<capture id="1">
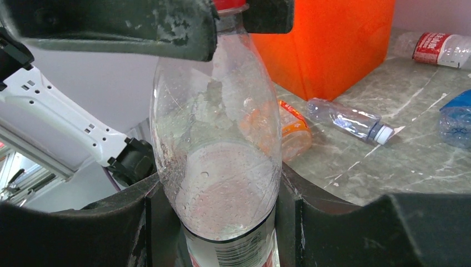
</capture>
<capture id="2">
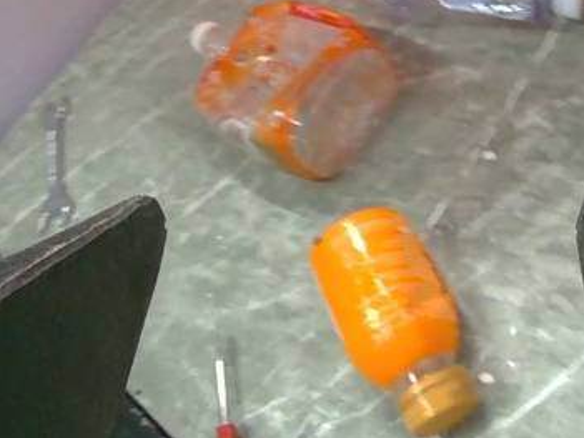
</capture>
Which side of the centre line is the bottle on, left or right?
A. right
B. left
A.
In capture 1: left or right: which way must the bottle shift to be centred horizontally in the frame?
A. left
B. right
A.
